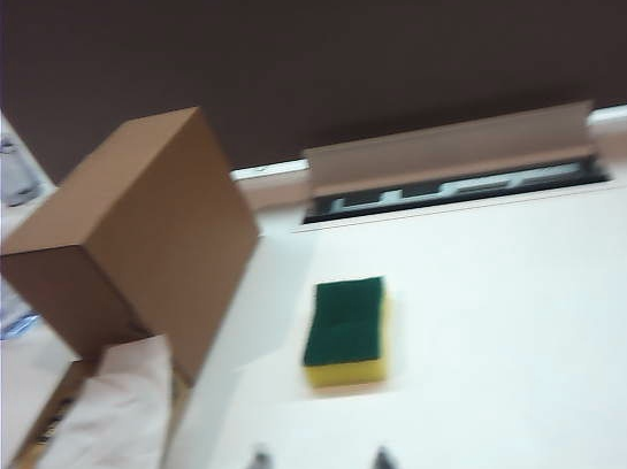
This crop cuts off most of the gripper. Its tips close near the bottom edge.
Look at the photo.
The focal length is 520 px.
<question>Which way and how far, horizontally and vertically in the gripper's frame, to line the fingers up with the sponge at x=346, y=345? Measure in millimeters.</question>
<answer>You'd move 21mm to the left and 218mm down.</answer>
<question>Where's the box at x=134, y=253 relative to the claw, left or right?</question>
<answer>It's left for the box at x=134, y=253.</answer>
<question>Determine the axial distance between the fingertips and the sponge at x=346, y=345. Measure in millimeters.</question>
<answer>Approximately 274mm.</answer>
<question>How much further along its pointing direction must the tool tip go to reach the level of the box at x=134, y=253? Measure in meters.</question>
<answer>About 0.30m, forward only.</answer>
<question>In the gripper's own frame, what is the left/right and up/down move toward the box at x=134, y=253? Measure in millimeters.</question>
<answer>It's 194mm to the left and 143mm down.</answer>
